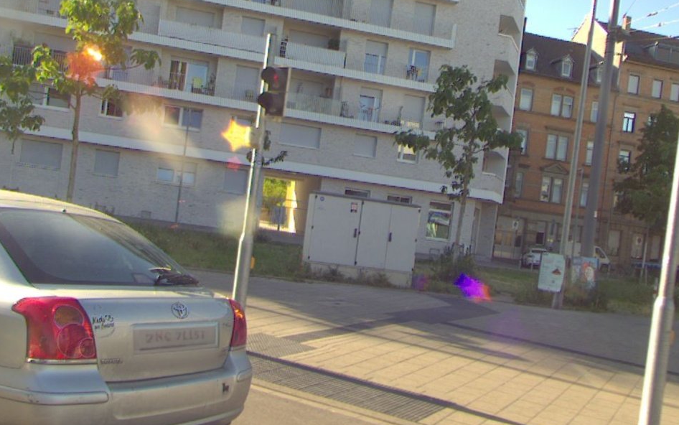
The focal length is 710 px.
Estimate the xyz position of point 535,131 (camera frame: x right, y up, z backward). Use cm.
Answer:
(1700, 682, -6238)

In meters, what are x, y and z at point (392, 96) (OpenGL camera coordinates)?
(3.24, 6.77, -43.30)

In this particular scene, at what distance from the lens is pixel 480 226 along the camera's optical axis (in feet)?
160

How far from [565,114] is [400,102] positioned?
25800 mm

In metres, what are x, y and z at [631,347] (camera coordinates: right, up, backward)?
(4.99, -2.23, -12.21)

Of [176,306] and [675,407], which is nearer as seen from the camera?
[176,306]

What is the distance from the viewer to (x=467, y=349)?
985 centimetres

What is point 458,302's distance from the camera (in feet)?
51.4

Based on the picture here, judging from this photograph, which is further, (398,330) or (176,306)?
(398,330)

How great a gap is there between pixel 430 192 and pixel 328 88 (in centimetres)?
876

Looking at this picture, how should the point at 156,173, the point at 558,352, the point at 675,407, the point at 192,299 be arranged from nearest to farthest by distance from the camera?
1. the point at 192,299
2. the point at 675,407
3. the point at 558,352
4. the point at 156,173

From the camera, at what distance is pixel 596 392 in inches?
324

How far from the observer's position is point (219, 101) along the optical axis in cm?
4026

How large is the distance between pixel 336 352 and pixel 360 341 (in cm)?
94

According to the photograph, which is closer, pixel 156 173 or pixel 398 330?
pixel 398 330

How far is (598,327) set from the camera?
14702 mm

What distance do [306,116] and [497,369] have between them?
33.7 metres

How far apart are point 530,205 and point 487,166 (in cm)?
1532

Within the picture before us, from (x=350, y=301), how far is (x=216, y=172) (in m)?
29.2

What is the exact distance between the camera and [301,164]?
42043 millimetres

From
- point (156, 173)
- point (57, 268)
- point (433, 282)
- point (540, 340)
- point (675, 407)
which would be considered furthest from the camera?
point (156, 173)

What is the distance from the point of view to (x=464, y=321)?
1258 cm

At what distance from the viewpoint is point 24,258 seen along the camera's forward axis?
3331mm
